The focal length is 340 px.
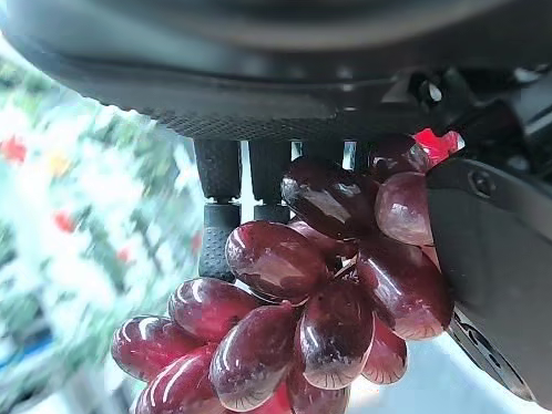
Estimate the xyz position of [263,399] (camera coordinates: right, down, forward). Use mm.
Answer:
(-3, 49, 82)

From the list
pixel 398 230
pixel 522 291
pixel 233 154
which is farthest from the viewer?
pixel 233 154

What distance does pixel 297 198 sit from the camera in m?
0.10

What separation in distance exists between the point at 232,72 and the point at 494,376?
9.2 cm

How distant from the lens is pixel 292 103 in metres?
0.06

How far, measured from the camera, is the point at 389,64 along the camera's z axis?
53 millimetres

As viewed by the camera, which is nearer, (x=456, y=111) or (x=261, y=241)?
(x=456, y=111)

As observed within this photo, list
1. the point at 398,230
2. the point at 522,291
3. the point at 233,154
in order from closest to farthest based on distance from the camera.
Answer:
the point at 522,291
the point at 398,230
the point at 233,154

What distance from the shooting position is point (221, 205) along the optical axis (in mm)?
141

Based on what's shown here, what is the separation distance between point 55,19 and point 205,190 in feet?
0.30

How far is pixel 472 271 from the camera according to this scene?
6.7 centimetres

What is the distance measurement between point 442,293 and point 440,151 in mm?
66

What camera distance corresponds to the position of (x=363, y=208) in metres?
0.09

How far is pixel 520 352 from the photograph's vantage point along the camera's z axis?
0.07 meters

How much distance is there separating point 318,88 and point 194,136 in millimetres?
51

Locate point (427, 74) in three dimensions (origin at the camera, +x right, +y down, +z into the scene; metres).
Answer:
(0.025, -0.022, 0.058)

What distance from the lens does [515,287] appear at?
6.0 cm

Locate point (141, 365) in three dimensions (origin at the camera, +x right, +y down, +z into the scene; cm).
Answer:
(-4.0, 4.7, 9.6)

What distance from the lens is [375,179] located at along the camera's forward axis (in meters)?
0.10

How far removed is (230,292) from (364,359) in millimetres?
43

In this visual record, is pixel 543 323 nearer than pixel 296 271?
Yes

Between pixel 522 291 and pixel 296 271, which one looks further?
pixel 296 271
